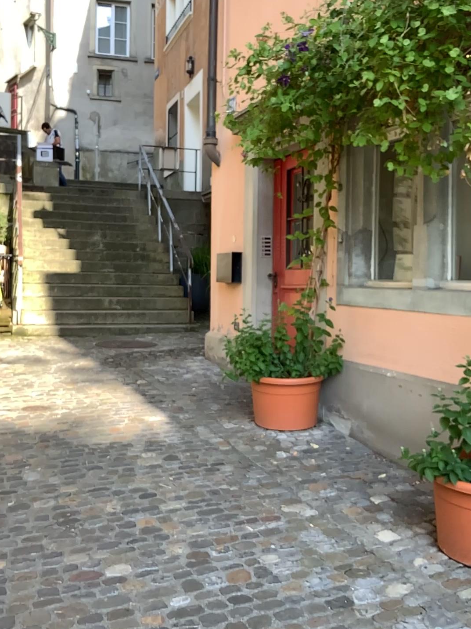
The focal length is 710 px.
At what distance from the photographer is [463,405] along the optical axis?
9.17 ft

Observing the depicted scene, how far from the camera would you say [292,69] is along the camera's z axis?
169 inches

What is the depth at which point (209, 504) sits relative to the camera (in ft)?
11.3

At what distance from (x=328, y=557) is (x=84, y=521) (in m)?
1.10

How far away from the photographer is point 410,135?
3525mm

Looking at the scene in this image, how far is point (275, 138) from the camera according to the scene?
15.0ft

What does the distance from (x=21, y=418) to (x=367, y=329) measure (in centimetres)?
236

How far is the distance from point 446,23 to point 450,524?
217 cm

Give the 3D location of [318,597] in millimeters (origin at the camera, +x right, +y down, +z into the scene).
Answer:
(303, 1031, 2624)

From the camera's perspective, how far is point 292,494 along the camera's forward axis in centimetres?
358

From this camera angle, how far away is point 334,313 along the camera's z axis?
4.87 metres

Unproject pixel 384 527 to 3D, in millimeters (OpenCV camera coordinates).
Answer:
(670, 957, 3217)

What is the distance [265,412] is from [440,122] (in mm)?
2158

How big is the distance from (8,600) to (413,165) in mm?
2671

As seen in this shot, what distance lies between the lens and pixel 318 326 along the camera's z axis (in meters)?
4.63

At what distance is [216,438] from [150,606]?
194 centimetres

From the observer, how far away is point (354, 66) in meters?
3.30

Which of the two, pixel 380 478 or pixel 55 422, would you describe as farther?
pixel 55 422

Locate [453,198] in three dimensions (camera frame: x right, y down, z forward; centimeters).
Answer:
(124, -66, 399)
